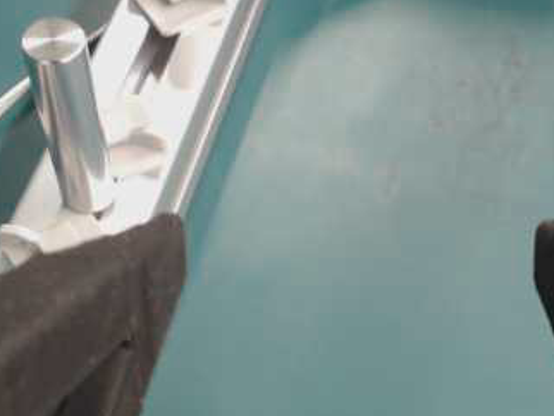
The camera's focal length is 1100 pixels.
[request] Depth to point [191, 174], please.
[reply] roughly 0.277 meters
[request] Depth to point [153, 16], please.
[reply] roughly 0.282 meters
[request] Depth to point [6, 110], please.
[reply] roughly 0.297 meters
